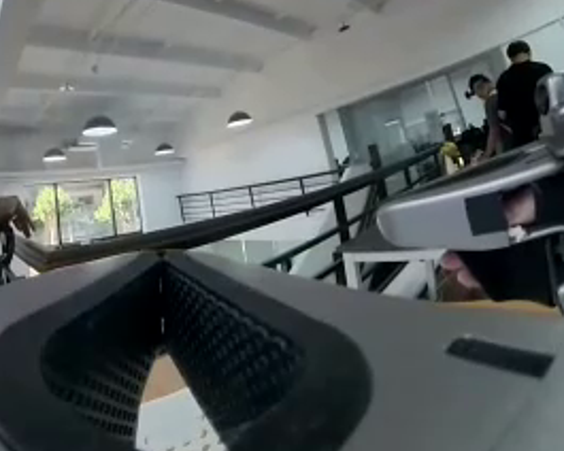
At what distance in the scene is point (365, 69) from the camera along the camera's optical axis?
221.75 inches

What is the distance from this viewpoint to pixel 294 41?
5886 mm

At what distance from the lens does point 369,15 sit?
525.1cm

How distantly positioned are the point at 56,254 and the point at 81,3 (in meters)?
3.736

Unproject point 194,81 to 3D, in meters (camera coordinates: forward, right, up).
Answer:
(6.111, -1.717, 2.955)

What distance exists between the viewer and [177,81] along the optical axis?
5830mm

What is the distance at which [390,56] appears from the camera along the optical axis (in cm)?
539.6

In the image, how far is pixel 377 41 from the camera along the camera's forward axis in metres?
5.377

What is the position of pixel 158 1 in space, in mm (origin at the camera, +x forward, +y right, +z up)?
(3184, -1433, 2824)

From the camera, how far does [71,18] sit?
2867 mm

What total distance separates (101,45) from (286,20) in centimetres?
322.6

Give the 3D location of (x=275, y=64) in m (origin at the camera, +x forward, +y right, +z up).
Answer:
(6.209, 0.028, 3.234)

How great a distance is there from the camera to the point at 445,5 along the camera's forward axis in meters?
4.730

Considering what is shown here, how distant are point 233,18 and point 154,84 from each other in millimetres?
2339

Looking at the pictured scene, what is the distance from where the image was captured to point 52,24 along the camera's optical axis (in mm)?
2816
